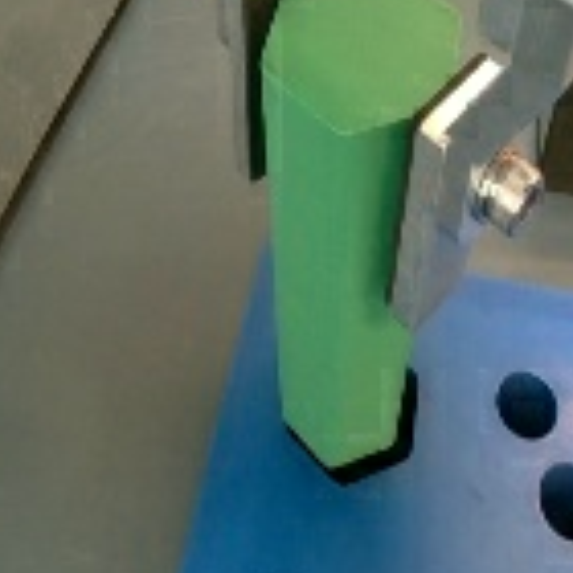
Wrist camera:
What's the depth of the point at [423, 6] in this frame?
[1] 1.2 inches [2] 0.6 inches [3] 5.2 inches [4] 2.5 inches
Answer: 3
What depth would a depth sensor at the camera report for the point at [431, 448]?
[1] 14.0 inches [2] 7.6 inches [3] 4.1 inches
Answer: 2
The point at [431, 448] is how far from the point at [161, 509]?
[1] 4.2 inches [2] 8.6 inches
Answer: 1
